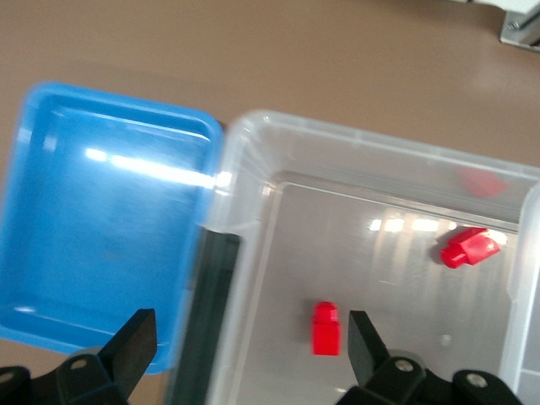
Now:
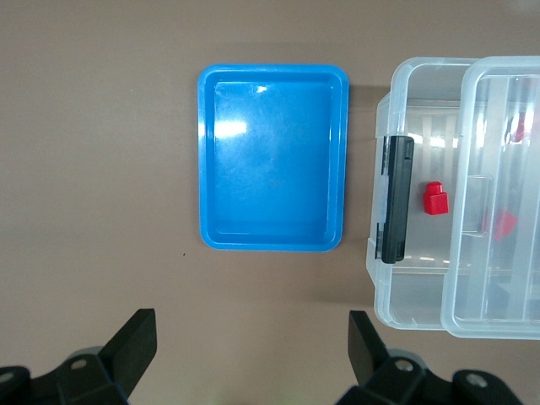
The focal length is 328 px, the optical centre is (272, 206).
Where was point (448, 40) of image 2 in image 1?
[375, 109]
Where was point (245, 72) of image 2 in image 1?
[91, 100]
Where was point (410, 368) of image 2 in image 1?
on the gripper
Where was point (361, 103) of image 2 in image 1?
hidden
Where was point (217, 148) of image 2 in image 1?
[43, 193]
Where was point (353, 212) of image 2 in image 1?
hidden
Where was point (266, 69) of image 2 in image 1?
[118, 101]
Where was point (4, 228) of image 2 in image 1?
out of view
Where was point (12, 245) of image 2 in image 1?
out of view
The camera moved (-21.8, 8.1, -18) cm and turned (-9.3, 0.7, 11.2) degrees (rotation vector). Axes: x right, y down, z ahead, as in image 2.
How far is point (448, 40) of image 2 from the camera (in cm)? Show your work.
Same point in image 1: (375, 109)
Lens distortion: small
With the camera's turn undone = (375, 109) rotated by (9.3, -0.7, -11.2) degrees = (350, 29)
Parallax in x = 350 - 448 = -98 px
Pixels from centre = 350 - 272 = 78 px
Depth = (focal length × move right - pixels from centre × move ahead) / parallax = (328 × (-21.8) - 78 × (-18)) / (-98) = (-7150.4 - (-1404)) / (-98) = -5746.4 / (-98) = 58.6 cm
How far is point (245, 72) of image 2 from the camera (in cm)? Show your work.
Same point in image 1: (91, 100)
Lens distortion: small
With the camera's turn undone = (91, 100) rotated by (9.3, -0.7, -11.2) degrees = (51, 78)
Parallax in x = 51 - 245 = -194 px
Pixels from centre = 51 - 272 = -221 px
Depth = (focal length × move right - pixels from centre × move ahead) / parallax = (328 × (-21.8) - (-221) × (-18)) / (-194) = (-7150.4 - 3978) / (-194) = -11128.4 / (-194) = 57.4 cm
